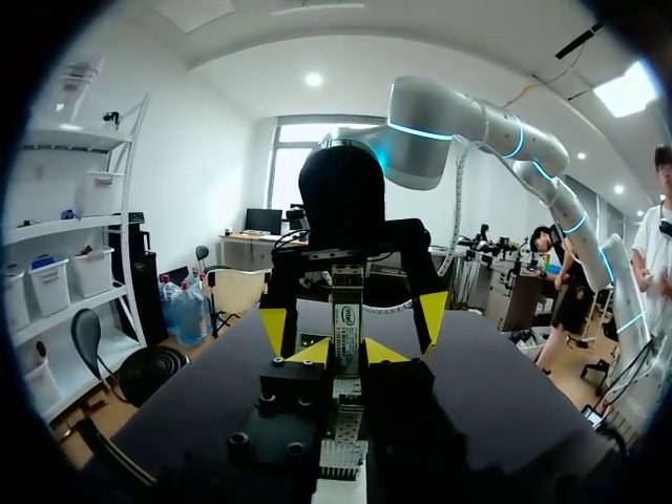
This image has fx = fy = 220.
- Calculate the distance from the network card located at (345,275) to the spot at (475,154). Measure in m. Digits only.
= 3.4
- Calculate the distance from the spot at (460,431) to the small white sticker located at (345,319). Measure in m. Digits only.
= 0.3
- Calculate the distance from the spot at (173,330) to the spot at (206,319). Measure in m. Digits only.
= 0.3
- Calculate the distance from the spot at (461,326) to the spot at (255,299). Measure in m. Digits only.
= 1.3
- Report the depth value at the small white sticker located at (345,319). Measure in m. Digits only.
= 0.1
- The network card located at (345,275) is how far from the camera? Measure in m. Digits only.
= 0.1
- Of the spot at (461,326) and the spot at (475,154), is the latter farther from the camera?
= yep
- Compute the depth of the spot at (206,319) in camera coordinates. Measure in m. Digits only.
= 1.5
